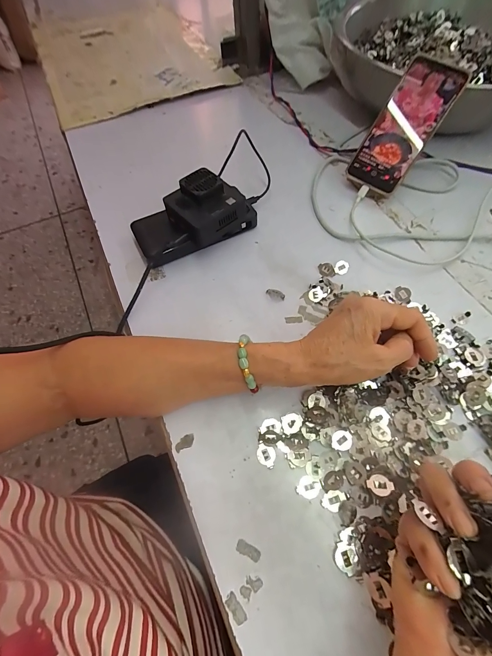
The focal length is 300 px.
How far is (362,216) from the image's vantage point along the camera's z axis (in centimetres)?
40.5

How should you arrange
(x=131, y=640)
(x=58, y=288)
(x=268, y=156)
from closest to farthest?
(x=131, y=640) < (x=268, y=156) < (x=58, y=288)

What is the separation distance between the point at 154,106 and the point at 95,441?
1035 mm

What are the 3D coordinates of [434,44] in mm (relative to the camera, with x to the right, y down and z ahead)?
(282, -424, 441)

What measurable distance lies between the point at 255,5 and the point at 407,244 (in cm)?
54.4

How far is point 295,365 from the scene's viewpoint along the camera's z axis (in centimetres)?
23.7

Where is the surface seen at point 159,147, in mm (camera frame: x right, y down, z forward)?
(-203, -424, 692)

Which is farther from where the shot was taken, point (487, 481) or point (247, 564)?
point (247, 564)

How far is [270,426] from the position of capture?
0.278 metres

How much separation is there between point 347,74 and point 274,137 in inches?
6.87

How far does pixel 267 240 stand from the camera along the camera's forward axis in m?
0.399

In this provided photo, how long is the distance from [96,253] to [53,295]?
11.90 inches

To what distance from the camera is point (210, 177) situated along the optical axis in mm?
345

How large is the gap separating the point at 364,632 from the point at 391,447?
13.0 cm

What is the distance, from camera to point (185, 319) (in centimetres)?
35.2

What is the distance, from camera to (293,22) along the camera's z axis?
53.2 centimetres

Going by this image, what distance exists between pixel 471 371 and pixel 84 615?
1.236 ft

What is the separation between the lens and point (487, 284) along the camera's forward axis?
1.149 ft

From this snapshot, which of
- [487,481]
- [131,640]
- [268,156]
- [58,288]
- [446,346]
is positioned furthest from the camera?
[58,288]

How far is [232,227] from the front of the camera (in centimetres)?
36.9

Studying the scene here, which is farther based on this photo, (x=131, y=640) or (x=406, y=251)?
(x=406, y=251)

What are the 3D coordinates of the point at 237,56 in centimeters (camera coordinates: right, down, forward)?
(-1.9, -57.5, 62.4)

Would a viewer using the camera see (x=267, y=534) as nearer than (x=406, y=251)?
Yes
